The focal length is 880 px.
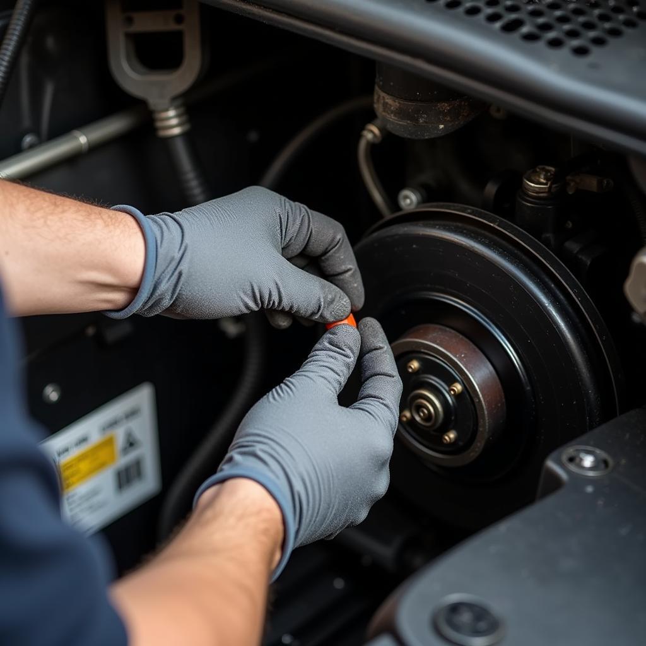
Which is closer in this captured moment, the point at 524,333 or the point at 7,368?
the point at 7,368

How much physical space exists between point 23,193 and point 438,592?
556 mm

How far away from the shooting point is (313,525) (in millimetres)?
746

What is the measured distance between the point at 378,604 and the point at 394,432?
0.64 m

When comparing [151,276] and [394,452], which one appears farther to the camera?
[394,452]

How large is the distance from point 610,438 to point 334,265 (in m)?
0.36

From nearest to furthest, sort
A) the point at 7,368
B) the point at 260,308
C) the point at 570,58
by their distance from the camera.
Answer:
the point at 7,368
the point at 570,58
the point at 260,308

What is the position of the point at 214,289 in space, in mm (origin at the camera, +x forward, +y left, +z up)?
(875, 108, 34)

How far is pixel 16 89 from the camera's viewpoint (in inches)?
41.0

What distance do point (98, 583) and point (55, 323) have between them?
0.69 m

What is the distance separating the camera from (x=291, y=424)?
2.50 ft

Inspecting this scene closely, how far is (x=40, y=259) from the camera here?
0.85 metres

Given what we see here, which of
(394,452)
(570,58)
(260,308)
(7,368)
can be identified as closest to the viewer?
(7,368)

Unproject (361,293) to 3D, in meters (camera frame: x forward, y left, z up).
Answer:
(0.98, -0.04, 0.03)

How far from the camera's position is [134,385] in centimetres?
127

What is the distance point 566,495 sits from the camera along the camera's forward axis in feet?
2.14

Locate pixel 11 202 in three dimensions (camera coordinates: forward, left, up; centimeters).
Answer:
(85, 30, 12)

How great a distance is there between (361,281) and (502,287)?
17cm

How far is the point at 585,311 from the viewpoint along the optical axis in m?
0.86

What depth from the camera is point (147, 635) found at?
53 cm

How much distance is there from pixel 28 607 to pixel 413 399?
1.84ft

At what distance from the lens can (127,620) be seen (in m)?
0.53

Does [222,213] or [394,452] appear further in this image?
[394,452]
